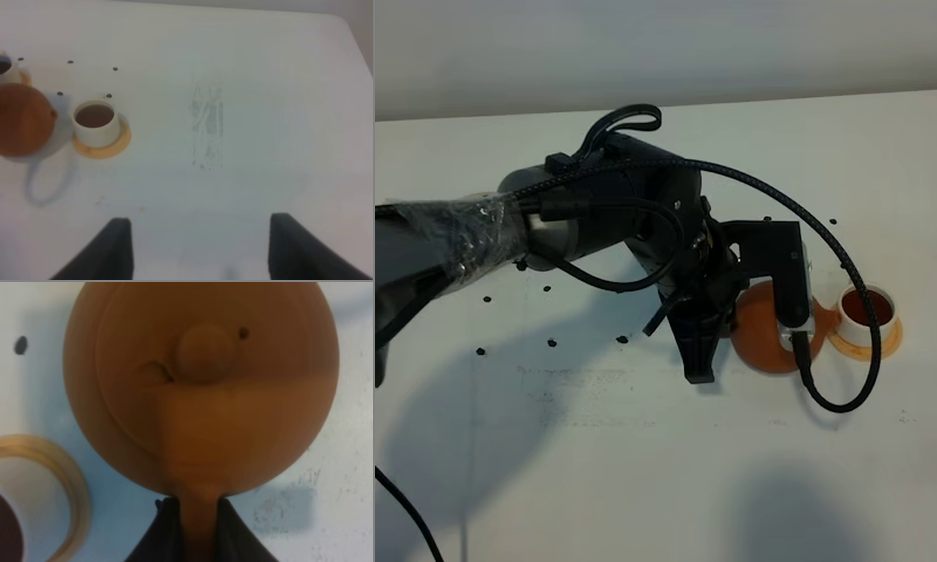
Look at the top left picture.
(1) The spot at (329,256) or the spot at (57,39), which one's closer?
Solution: the spot at (329,256)
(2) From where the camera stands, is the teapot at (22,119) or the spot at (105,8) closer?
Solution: The teapot at (22,119) is closest.
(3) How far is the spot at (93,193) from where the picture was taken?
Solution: Roughly 339mm from the viewpoint.
